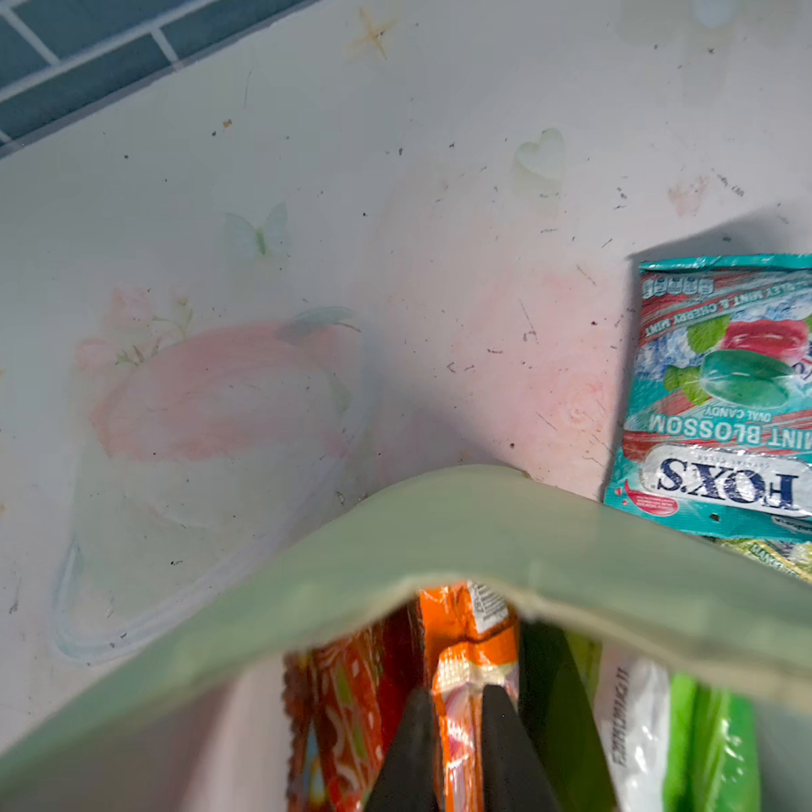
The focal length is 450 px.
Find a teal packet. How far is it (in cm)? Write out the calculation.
Location: (735, 461)
Edge pixels: (732, 537), (758, 255)
Size in pixels = √((758 − 732)² + (537 − 255)²) = 283 px
Real size ≈ 15.7 cm
Depth = focal length × real size ÷ size in pixels = 450 × 15.7 ÷ 283 = 25.0 cm
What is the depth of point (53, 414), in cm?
28.9
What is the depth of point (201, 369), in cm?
29.2
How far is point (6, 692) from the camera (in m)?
0.286
